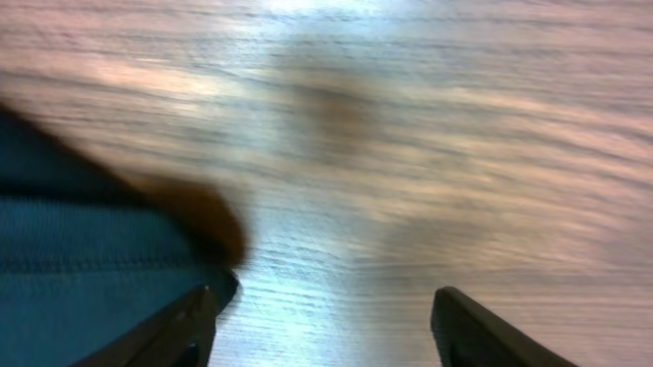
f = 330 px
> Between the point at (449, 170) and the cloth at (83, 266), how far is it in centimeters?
14.9
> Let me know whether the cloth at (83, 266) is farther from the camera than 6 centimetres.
yes
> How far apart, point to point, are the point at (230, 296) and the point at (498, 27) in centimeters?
15.1
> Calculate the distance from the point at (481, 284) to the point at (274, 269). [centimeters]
9.2
